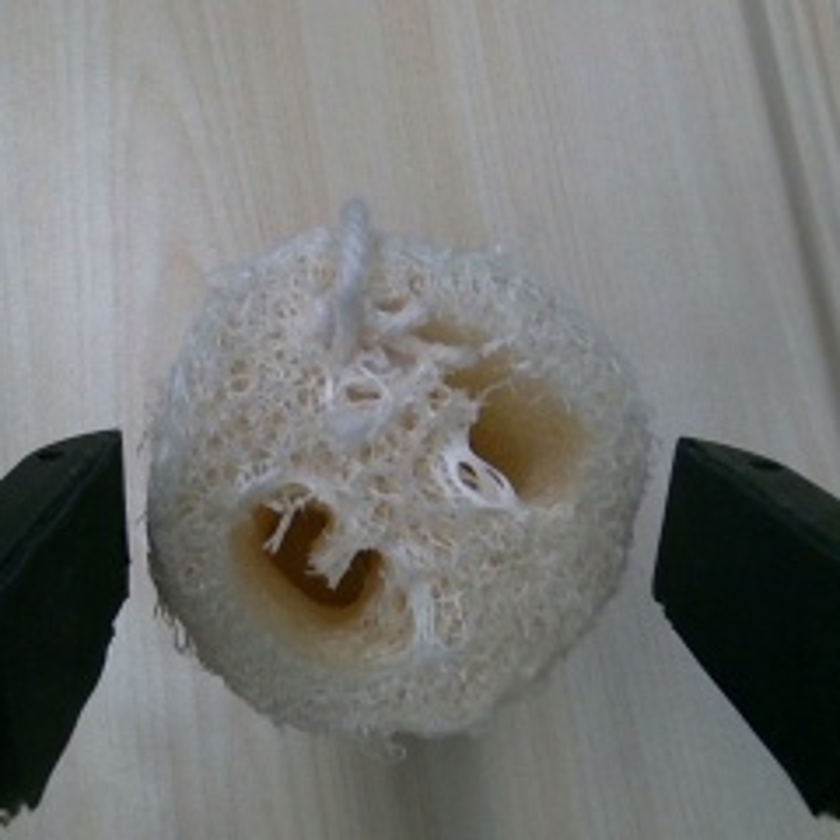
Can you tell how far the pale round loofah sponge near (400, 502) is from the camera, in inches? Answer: around 3.6 inches
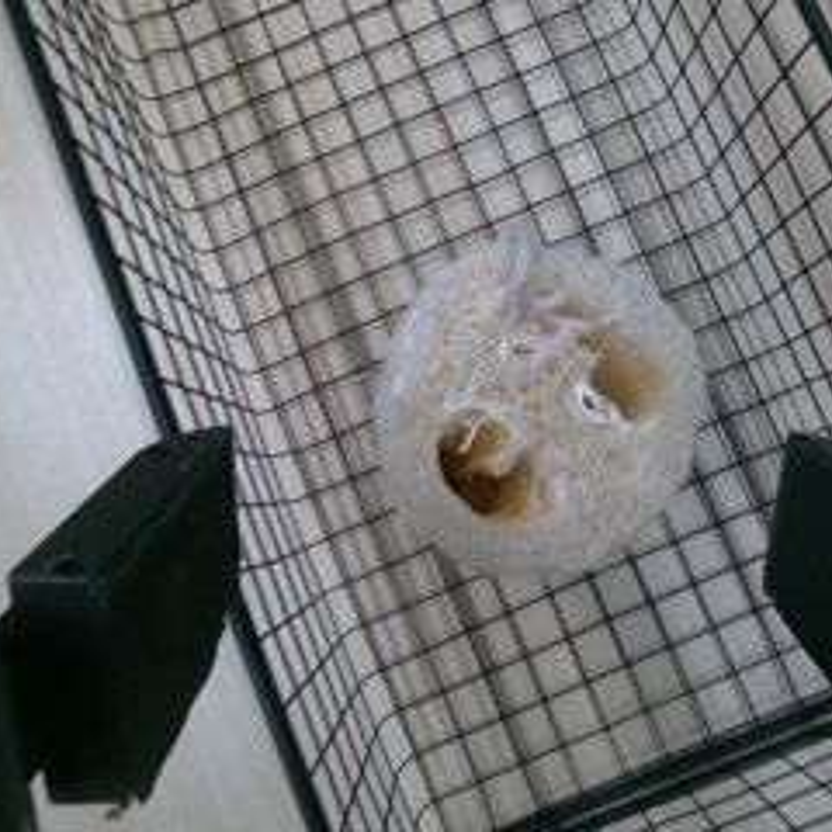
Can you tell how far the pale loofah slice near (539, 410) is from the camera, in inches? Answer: around 5.4 inches
